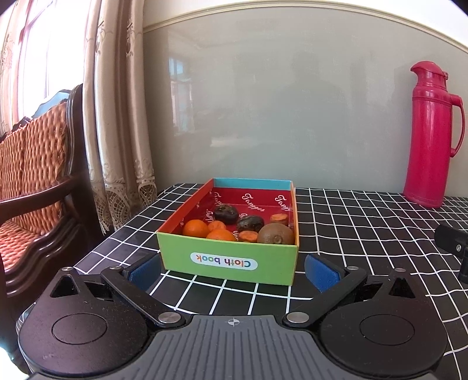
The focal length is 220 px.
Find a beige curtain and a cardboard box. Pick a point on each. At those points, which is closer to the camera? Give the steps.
Beige curtain: at (117, 117), depth: about 53.1 cm
Cardboard box: at (228, 257), depth: about 23.6 cm
Depths: 23.6 < 53.1
Answer: cardboard box
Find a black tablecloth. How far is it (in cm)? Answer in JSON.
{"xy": [351, 233], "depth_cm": 33.9}
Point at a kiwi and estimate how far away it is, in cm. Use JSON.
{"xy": [275, 233], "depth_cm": 25.1}
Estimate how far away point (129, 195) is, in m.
0.61
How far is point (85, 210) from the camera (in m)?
0.61
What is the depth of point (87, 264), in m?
0.27
